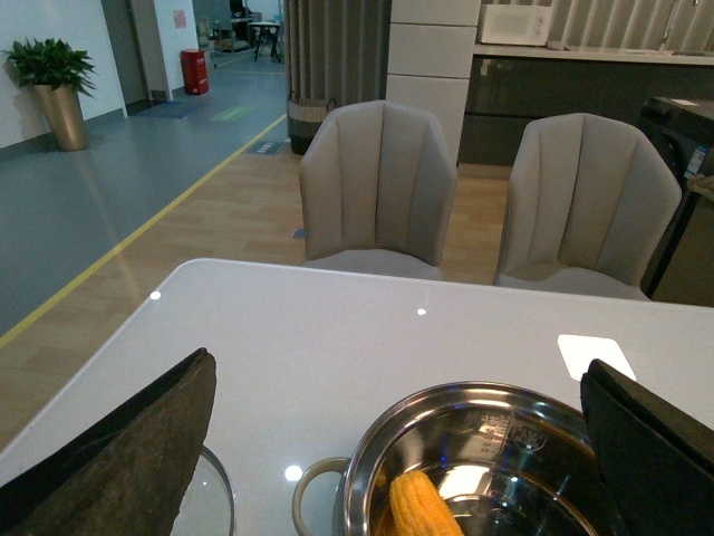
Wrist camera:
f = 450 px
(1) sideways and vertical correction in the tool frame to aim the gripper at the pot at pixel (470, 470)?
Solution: right by 9.4cm, down by 28.0cm
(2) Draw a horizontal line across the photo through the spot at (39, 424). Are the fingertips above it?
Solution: yes
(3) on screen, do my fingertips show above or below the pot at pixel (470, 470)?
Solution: above
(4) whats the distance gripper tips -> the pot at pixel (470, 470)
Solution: 34.4cm
